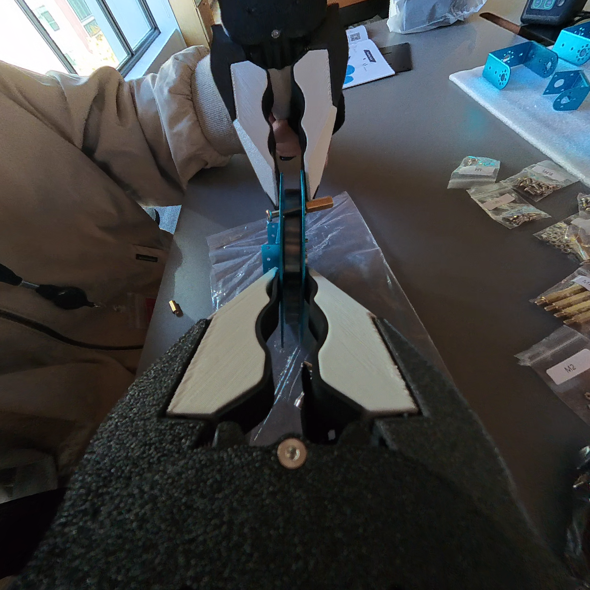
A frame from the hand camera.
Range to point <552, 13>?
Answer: 40.4 cm
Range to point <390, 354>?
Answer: 7.9 cm
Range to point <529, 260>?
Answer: 20.8 cm
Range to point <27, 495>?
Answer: 28.4 cm
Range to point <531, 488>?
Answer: 13.7 cm
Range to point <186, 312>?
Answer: 25.3 cm
